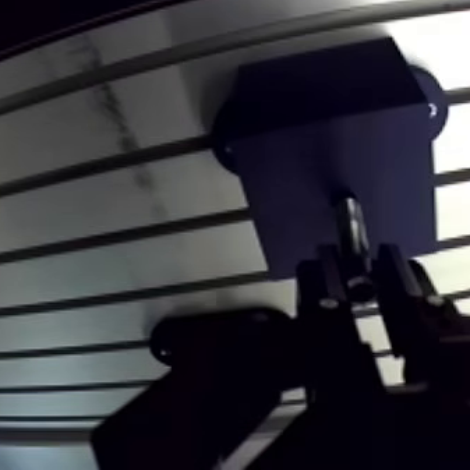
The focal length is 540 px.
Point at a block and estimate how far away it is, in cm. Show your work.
Pixel: (338, 141)
Opposite edges: (236, 174), (434, 141)
Size in pixels = √((434 − 236)² + (174 − 141)²) = 201 px
Physical size ≈ 7.5 cm
Distance from the camera = focal length × physical size / size in pixels = 540 × 7.5 / 201 = 20.1 cm
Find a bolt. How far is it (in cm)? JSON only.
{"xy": [349, 222], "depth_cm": 18.9}
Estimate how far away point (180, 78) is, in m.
0.252
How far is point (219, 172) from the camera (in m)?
0.284
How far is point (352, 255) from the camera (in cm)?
17.9
